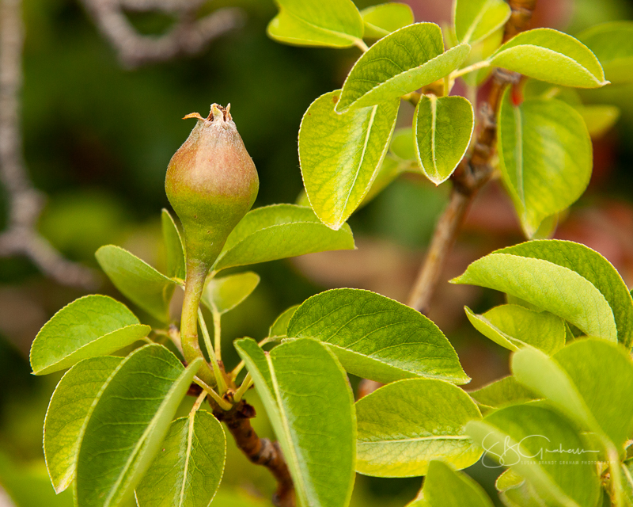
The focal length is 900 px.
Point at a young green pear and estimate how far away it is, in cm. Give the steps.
Pixel: (207, 206)
Endpoints: (198, 375), (219, 106)
Span in pixels = sqrt((219 - 198)^2 + (375 - 106)^2) = 270 px
Physical span ≈ 6.5 cm
Depth = focal length * physical span / span in pixels = 900 * 6.5 / 270 = 21.7 cm
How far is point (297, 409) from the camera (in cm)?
19.8
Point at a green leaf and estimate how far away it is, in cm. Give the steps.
Pixel: (377, 336)
Endpoints: (297, 309), (468, 379)
Span in pixels = sqrt((468 - 297)^2 + (379 - 309)^2) = 185 px
Physical span ≈ 4.4 cm
Depth = focal length * physical span / span in pixels = 900 * 4.4 / 185 = 21.4 cm
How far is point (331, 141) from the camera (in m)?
0.23
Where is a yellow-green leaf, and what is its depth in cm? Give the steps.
Pixel: (543, 157)
Endpoints: (536, 230), (538, 98)
Span in pixels = sqrt((538 - 536)^2 + (230 - 98)^2) = 132 px
Physical span ≈ 4.0 cm
Depth = focal length * physical span / span in pixels = 900 * 4.0 / 132 = 27.3 cm
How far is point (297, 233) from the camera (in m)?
0.23
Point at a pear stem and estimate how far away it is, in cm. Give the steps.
Pixel: (191, 317)
Endpoints: (190, 258), (198, 375)
Span in pixels = sqrt((198 - 190)^2 + (375 - 258)^2) = 117 px
Physical span ≈ 3.0 cm
Depth = focal length * physical span / span in pixels = 900 * 3.0 / 117 = 23.1 cm
